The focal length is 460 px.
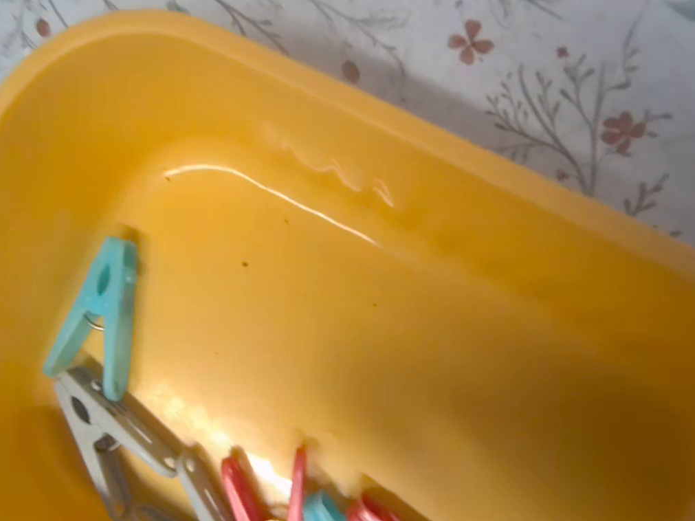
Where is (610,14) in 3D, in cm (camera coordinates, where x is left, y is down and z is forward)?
(-8.7, -7.7, 18.3)

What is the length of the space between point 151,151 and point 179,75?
4.2 cm

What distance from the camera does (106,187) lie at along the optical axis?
0.524ft

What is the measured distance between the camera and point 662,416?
0.166 meters

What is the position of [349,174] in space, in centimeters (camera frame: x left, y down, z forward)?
(0.1, -2.6, 15.6)

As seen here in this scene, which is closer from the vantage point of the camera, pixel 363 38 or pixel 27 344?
pixel 27 344

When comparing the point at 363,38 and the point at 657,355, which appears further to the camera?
the point at 363,38

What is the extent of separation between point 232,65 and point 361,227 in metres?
0.073

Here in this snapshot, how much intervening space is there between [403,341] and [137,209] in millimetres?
110

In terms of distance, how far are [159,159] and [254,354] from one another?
77 mm

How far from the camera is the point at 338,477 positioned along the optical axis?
16.3 cm

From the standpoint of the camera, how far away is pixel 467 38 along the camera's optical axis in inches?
7.18

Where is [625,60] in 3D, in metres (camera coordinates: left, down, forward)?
(-0.091, -0.062, 0.182)

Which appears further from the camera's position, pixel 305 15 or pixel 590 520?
pixel 305 15

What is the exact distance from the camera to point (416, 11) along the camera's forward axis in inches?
7.22

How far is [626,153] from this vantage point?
17.8 cm

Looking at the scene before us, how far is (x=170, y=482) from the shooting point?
15.9cm

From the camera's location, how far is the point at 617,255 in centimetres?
11.3

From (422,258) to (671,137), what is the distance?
89mm

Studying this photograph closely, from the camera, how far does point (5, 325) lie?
0.138m

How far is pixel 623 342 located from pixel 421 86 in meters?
0.105
